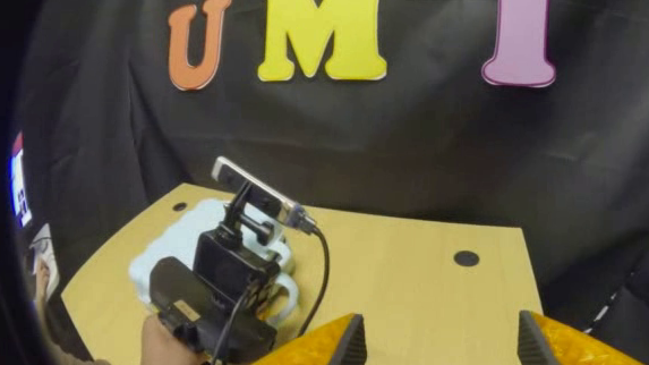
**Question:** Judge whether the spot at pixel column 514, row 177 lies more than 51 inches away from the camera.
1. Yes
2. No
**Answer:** 2

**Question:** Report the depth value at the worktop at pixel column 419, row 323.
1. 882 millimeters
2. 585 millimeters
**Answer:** 2

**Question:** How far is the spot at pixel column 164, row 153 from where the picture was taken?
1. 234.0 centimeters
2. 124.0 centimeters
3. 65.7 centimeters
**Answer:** 2

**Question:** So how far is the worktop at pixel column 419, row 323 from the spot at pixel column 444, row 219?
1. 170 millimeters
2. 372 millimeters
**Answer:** 2

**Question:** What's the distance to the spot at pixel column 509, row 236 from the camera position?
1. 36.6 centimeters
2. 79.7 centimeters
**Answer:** 2

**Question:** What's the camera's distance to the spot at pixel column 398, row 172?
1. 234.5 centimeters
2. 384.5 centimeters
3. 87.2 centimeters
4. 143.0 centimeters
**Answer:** 3

